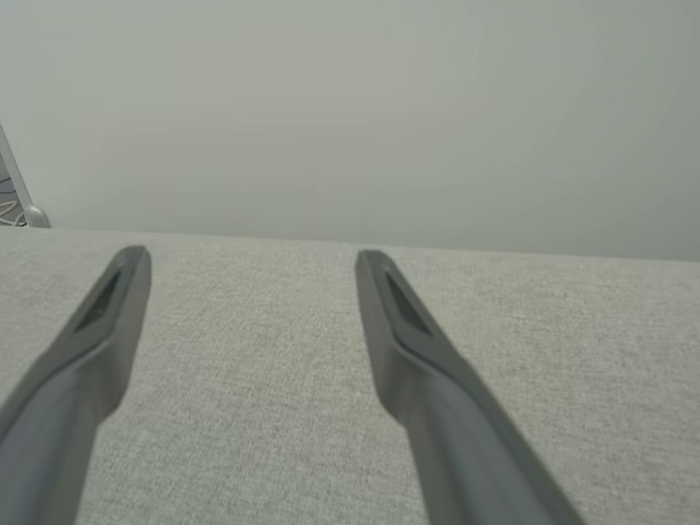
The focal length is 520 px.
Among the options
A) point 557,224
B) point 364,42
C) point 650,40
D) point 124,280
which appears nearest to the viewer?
point 124,280

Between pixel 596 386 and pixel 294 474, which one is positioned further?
pixel 596 386

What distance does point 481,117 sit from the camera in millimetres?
520

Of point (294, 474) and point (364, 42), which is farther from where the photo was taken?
point (364, 42)

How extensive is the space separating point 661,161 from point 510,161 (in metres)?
0.119

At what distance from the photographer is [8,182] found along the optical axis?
1575 mm

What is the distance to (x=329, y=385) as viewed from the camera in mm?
253

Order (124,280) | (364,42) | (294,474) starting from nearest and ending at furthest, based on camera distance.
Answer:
(124,280)
(294,474)
(364,42)

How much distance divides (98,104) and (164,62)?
0.433 feet

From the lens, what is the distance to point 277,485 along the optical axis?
0.208 m

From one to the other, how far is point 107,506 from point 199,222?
523 mm

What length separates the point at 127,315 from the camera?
8.4cm

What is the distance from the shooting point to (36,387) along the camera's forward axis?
68mm

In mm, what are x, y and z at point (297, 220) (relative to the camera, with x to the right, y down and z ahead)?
(-64, -51, 642)

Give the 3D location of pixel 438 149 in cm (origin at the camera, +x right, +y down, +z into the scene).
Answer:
(8.7, -11.5, 54.7)

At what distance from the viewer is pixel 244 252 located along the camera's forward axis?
379 millimetres

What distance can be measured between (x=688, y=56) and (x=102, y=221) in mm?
715

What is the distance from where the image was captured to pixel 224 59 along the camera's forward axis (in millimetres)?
548

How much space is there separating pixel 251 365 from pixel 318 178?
368 mm

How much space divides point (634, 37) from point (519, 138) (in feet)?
0.386

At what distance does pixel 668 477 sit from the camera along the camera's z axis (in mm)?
216

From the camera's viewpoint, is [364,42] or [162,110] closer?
[364,42]

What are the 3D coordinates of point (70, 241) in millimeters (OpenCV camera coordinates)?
(-239, -16, 408)
